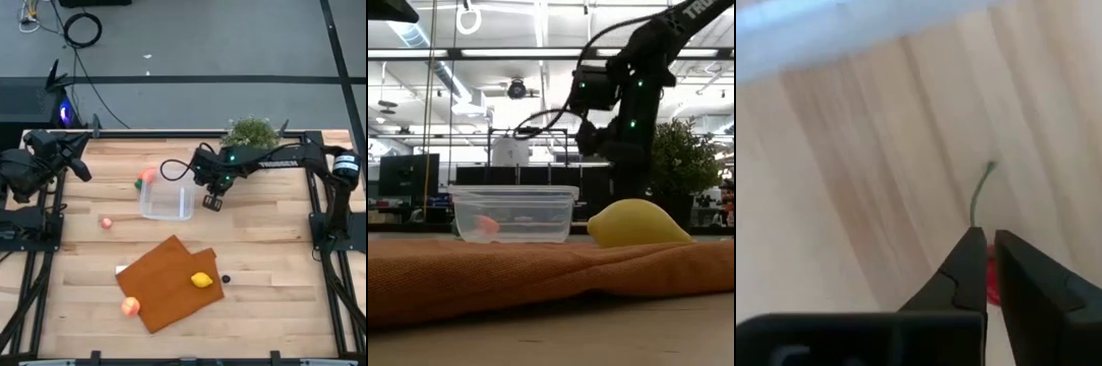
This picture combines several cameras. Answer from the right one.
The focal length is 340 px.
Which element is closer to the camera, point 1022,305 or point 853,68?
point 1022,305

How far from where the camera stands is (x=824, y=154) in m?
0.149

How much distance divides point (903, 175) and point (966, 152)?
0.029 meters

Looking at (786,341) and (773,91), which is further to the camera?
(773,91)

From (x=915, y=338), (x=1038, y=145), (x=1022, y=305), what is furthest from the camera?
(x=1038, y=145)

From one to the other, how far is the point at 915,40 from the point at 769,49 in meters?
0.060

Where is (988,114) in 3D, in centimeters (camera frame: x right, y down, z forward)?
(3.0, -2.9, 14.3)

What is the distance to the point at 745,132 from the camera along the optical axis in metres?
0.150

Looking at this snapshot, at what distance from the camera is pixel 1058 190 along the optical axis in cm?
14.5

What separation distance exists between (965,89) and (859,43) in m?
0.047

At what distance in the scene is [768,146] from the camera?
0.150 metres

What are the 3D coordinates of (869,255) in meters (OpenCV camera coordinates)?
(-0.022, 0.032, 0.153)

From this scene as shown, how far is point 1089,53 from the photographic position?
137 mm

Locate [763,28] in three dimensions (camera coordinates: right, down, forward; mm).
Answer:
(-62, -63, 144)

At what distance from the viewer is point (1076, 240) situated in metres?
0.147

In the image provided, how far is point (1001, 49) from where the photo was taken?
0.458 ft

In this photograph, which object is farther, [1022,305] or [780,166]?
[780,166]

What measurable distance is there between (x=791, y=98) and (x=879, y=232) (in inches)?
2.66

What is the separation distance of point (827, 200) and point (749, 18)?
3.15 inches

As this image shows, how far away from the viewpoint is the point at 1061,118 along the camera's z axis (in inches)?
5.56

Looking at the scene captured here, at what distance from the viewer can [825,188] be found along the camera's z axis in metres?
0.151

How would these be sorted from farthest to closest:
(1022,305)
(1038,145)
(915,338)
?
(1038,145)
(1022,305)
(915,338)

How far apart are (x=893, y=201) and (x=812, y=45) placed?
0.072m
